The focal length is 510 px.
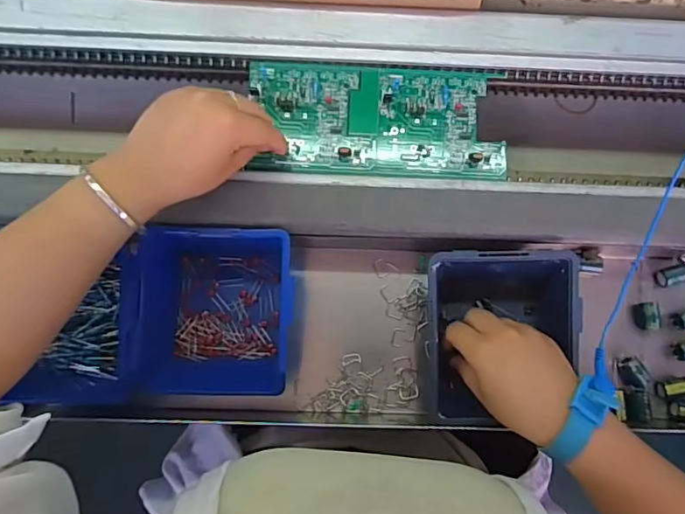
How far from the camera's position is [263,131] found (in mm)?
393

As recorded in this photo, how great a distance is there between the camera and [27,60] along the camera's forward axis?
18.69 inches

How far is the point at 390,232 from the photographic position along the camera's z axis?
41.7 cm

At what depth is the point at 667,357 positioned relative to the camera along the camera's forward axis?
460 mm

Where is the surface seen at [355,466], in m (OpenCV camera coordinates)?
(0.009, 0.143, 0.346)

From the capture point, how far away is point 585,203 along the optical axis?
1.373 feet

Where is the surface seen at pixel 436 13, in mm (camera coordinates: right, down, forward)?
(82, -210, 446)

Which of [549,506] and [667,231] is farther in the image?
[549,506]

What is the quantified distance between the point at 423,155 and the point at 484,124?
0.145 meters

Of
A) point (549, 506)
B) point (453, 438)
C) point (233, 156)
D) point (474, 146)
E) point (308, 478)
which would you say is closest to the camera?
point (308, 478)

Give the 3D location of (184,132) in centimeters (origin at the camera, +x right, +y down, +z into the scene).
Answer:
(-10.7, -8.4, 36.0)

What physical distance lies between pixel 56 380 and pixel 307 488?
0.259m

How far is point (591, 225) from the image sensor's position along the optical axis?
41.6 cm

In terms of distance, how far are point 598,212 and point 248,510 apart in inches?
13.60

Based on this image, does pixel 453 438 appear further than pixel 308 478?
Yes

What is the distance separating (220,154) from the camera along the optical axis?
1.211 feet

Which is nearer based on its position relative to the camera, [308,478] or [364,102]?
[308,478]

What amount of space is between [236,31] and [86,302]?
10.46 inches

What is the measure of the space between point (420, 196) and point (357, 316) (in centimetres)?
25.6

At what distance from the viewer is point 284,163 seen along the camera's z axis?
44.1cm

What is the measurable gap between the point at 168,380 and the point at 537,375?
29.7 centimetres

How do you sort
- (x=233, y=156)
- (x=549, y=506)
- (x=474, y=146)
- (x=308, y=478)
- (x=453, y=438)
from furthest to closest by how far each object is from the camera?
(x=549, y=506) > (x=453, y=438) > (x=474, y=146) > (x=233, y=156) > (x=308, y=478)

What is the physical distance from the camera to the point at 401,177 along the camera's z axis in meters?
0.433
